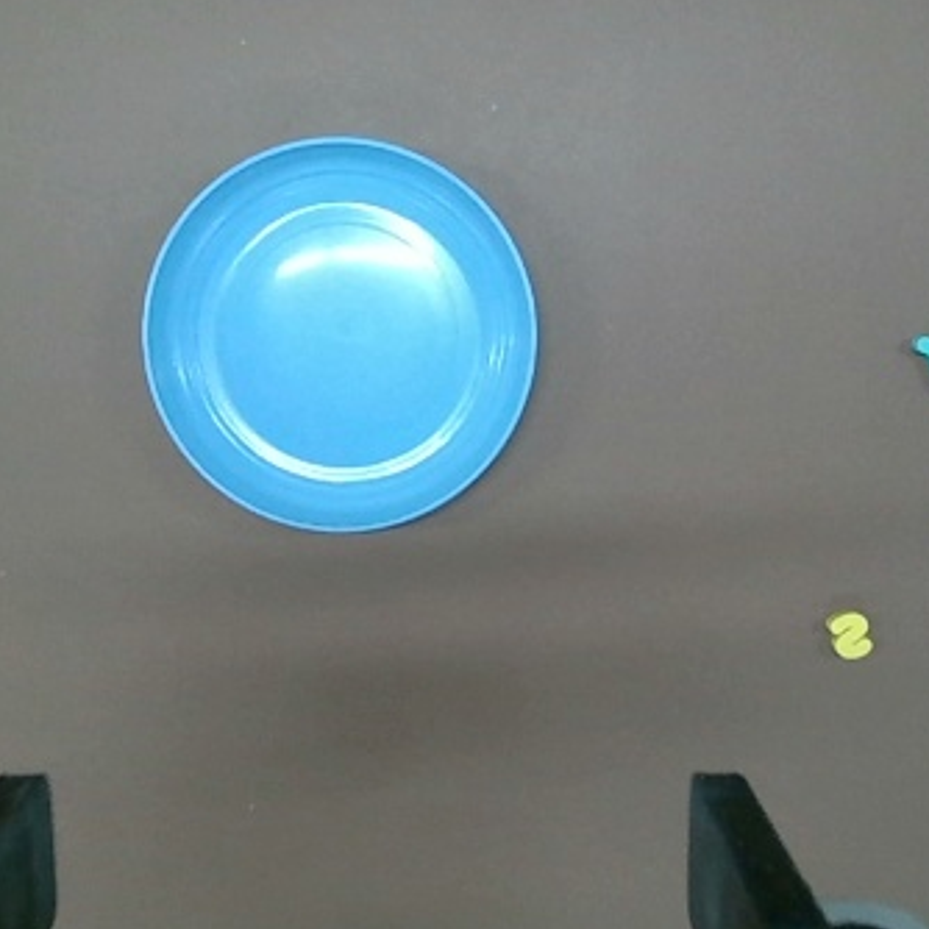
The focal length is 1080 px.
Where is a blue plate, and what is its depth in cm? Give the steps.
Pixel: (337, 310)
Edges: (201, 196), (480, 475)
Apparent size = √((480 - 201)² + (475 - 196)²) = 395 px
Actual size ≈ 19.9 cm
Depth = focal length × actual size / apparent size = 1080 × 19.9 / 395 = 54.4 cm
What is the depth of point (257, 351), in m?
0.56
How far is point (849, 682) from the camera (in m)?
0.57
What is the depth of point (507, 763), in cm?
58.1
